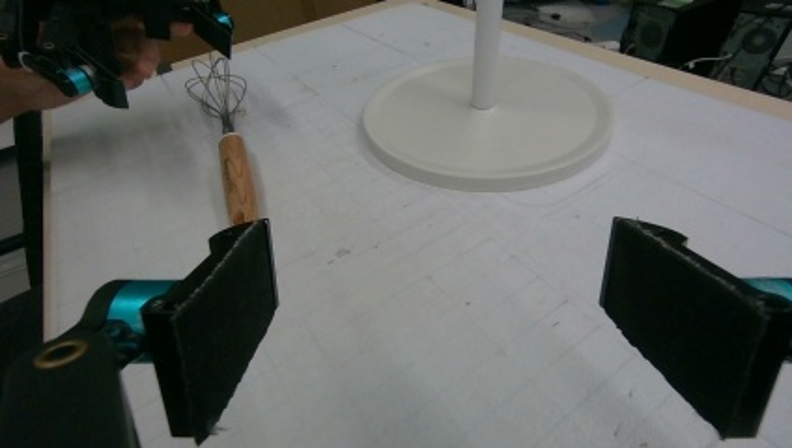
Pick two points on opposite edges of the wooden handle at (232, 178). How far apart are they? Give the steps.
True size ≈ 2.1 cm
Edge pixels: (222, 180), (251, 175)
Size in pixels = √((251 − 222)² + (180 − 175)²) = 29 px
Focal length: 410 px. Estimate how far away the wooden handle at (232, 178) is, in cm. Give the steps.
Distance from the camera = focal length × true size / size in pixels = 410 × 2.1 / 29 = 29.7 cm
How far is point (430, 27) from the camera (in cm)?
53.4
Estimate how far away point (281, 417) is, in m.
0.181
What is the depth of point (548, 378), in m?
0.182
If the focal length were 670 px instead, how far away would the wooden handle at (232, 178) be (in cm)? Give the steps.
Distance from the camera = focal length × true size / size in pixels = 670 × 2.1 / 29 = 48.5 cm
